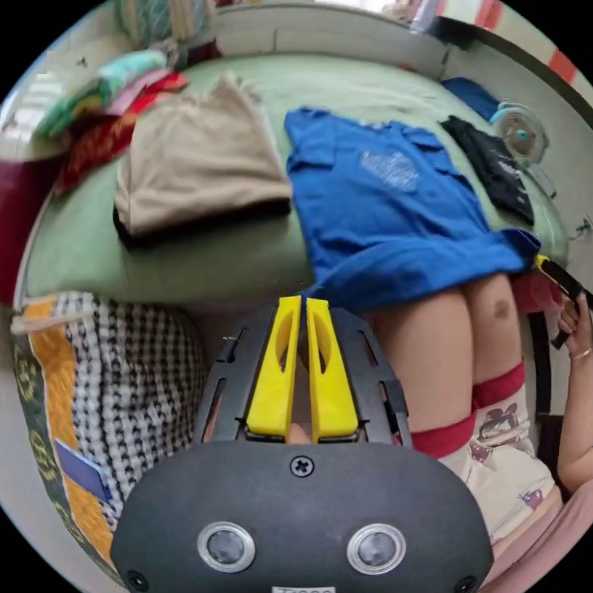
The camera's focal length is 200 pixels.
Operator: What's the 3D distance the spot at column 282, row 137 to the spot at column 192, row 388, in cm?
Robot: 62.5cm
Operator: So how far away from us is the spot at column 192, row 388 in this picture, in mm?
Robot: 458mm
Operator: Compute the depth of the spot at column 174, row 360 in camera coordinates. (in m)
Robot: 0.426m
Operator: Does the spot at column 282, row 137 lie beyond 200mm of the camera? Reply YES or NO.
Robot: YES
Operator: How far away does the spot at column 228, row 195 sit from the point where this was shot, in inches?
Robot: 10.1in
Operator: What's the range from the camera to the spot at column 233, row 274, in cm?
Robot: 30.8cm
